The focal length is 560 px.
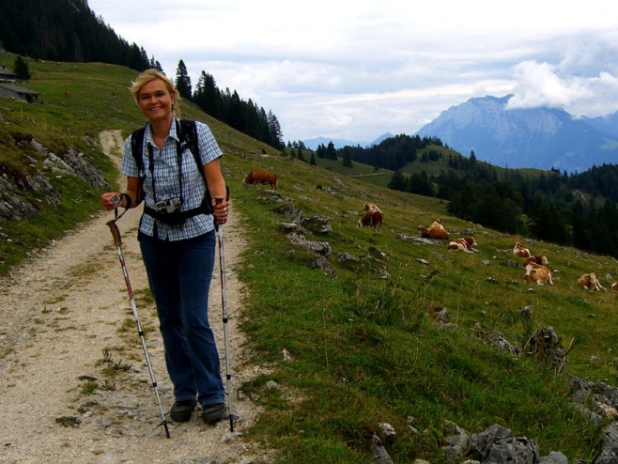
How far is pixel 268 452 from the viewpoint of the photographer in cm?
638

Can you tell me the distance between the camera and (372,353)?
9110mm

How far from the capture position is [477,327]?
42.4ft

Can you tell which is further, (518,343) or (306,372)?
(518,343)

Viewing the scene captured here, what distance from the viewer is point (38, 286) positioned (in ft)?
47.0

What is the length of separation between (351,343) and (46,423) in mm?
4535

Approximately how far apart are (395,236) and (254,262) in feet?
53.5

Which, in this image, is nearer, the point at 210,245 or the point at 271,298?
the point at 210,245

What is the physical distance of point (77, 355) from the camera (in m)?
9.86

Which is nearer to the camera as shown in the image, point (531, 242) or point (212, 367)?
point (212, 367)

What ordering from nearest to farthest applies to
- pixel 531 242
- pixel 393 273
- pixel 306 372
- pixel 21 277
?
pixel 306 372
pixel 21 277
pixel 393 273
pixel 531 242

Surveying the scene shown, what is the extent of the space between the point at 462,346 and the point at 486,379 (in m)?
1.09

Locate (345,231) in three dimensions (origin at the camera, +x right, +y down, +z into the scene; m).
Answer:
(1.67, -0.01, 25.13)

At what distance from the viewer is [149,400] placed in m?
8.17

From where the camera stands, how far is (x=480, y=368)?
30.5 feet

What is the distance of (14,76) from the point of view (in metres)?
83.3

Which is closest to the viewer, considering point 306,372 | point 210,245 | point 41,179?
point 210,245

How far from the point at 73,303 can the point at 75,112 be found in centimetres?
5394

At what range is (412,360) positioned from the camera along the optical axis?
29.7ft

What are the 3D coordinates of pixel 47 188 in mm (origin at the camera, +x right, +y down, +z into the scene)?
(-10068, -1695, 22848)

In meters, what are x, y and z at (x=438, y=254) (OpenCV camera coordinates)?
(6.67, 1.14, 28.28)

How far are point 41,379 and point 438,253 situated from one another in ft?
73.7

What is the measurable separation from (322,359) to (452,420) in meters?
2.18
